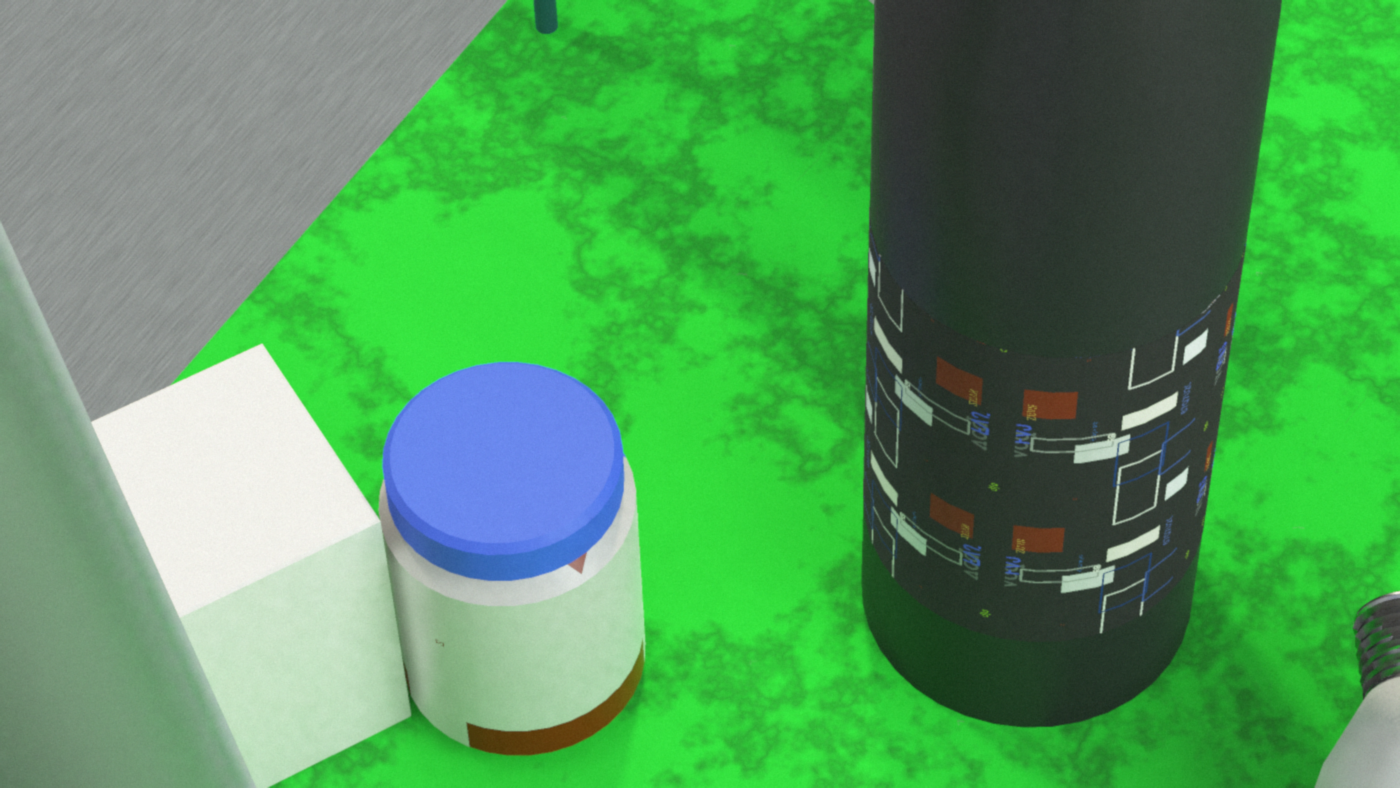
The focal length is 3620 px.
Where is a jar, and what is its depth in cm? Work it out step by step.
Position in the image: (513, 558)
Edge pixels: (390, 578), (638, 539)
Apparent span = √((638 − 390)² + (578 − 539)²) = 251 px
Physical span ≈ 6.2 cm
Depth = focal length × physical span / apparent span = 3620 × 6.2 / 251 = 89.4 cm
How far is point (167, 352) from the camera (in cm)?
197.1
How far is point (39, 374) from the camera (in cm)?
50.2
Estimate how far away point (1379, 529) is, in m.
0.98
